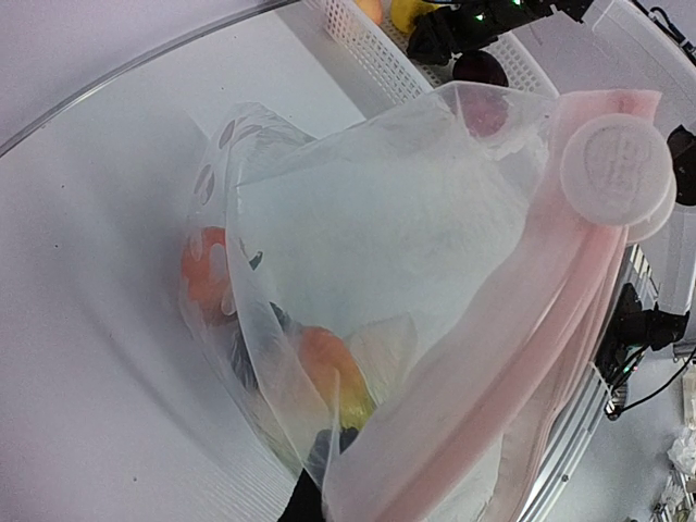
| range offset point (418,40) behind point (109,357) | 0.173 m |
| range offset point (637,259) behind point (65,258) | 0.280 m |
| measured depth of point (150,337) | 0.312 m |
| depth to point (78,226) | 0.311 m |
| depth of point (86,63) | 0.325 m |
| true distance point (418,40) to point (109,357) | 0.552 m |
